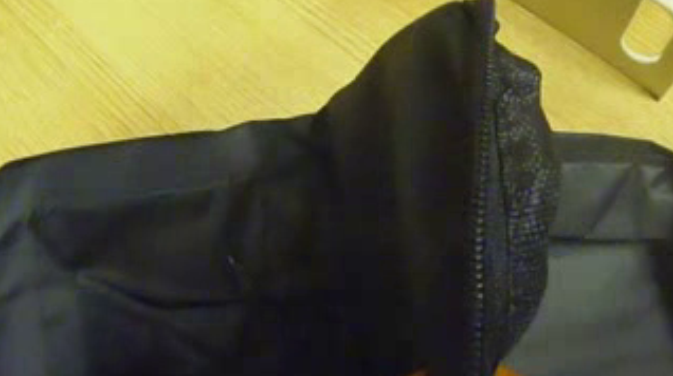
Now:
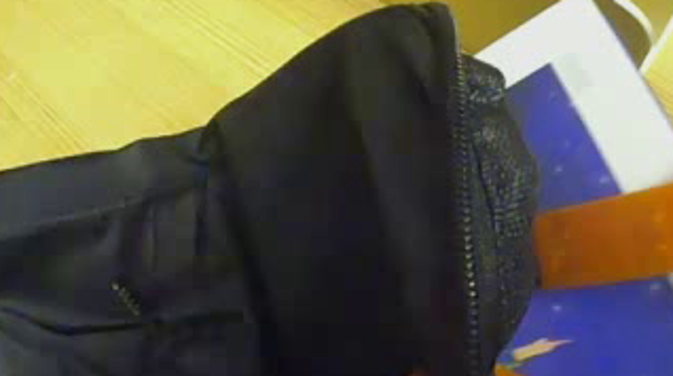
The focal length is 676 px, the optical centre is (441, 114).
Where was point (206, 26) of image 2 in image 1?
out of view
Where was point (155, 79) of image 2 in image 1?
[208, 28]
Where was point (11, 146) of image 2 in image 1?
[56, 95]
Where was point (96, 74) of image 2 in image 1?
[146, 24]
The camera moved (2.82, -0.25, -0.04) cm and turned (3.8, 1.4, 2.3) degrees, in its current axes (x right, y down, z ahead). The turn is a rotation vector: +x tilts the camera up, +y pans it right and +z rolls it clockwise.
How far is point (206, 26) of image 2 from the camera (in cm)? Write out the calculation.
In image 1: out of view, so can't triangulate
Depth by eye ≈ 49.0 cm
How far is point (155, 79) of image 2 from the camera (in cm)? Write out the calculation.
In image 1: (208, 28)
Lens distortion: too large to triangulate
Depth by eye ≈ 46.7 cm
